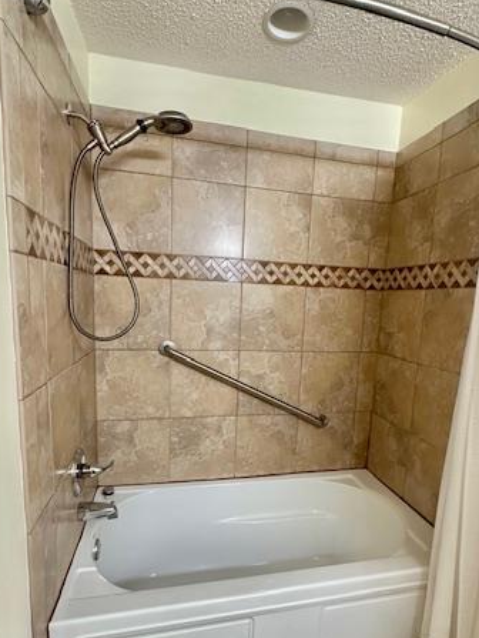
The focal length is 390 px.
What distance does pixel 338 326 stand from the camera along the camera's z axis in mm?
1958

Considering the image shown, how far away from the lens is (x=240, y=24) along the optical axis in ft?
4.77

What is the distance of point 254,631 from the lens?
111 centimetres

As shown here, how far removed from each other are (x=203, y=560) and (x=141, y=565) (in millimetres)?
283

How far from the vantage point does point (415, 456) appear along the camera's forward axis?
1.63m

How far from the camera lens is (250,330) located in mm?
1868

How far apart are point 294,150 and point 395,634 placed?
197 centimetres

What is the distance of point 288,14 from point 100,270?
1149 millimetres

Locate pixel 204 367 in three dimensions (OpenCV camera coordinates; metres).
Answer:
(-0.16, 0.24, 1.80)

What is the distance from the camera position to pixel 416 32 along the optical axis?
1.42 metres

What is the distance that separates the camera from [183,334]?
1.81 m

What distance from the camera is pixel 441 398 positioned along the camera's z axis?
1.50 metres

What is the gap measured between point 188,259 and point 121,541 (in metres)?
1.27

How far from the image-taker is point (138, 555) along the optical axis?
1667mm

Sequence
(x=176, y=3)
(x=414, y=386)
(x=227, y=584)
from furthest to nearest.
(x=414, y=386) > (x=176, y=3) > (x=227, y=584)

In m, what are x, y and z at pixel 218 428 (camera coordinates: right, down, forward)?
(-0.10, 0.55, 1.87)

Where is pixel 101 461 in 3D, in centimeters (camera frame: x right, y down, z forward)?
(-63, 67, 177)

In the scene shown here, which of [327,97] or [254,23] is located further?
[327,97]

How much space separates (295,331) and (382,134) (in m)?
1.02

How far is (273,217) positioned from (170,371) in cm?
86

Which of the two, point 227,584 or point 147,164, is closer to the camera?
point 227,584

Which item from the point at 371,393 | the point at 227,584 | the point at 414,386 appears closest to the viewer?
the point at 227,584

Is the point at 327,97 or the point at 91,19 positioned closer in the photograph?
the point at 91,19
